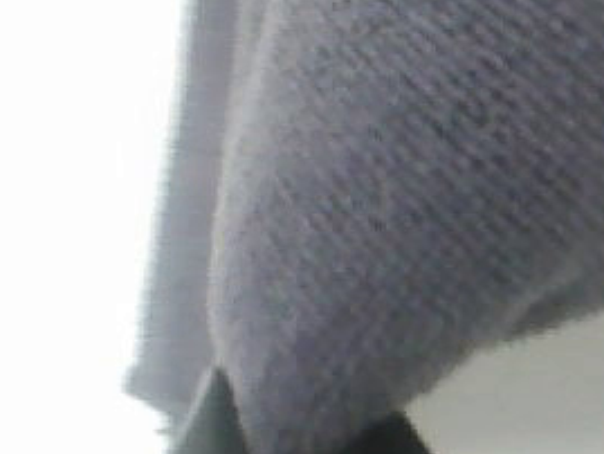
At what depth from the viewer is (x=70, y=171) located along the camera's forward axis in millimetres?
265

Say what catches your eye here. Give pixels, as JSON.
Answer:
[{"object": "towel", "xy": [571, 39]}]

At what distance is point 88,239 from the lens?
0.872 feet

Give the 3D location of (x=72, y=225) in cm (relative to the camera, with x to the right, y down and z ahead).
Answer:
(-5.5, 0.0, 26.7)

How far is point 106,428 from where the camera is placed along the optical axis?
0.273 metres

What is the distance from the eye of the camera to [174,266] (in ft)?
0.823

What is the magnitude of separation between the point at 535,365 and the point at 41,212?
0.124m

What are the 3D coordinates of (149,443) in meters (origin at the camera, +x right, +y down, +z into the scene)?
(-0.036, 0.051, 0.267)

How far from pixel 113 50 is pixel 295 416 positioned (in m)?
0.169

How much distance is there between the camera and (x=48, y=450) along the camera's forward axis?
0.284 m

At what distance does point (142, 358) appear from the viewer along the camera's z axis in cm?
26.1

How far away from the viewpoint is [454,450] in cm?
22.7

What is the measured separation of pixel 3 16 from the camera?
0.873 feet
